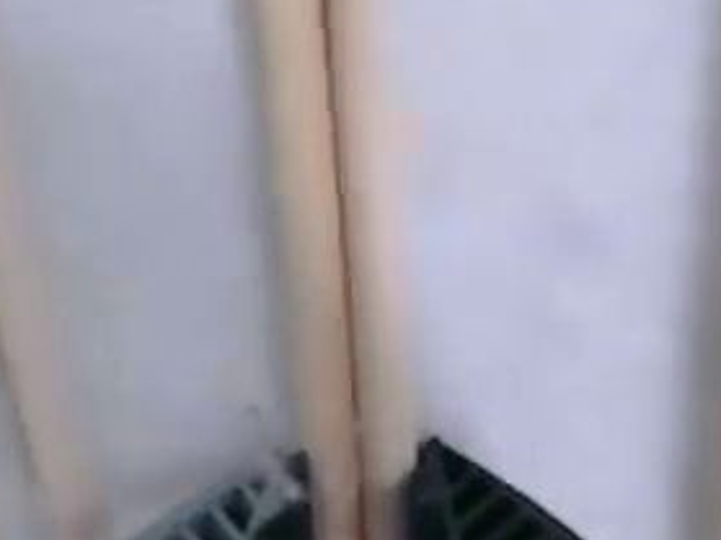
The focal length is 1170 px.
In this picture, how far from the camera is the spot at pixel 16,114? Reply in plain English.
Somewhere near 11.9 cm.
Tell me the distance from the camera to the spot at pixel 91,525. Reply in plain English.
The depth is 14.5 cm.
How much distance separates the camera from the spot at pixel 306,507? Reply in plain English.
12.8 cm from the camera.
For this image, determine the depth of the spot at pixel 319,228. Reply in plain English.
12.5 cm, roughly.
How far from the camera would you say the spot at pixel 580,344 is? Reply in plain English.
13.5 cm or so.
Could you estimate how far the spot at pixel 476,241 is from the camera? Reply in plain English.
About 12.8 cm.
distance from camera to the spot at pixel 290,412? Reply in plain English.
About 13.9 cm.
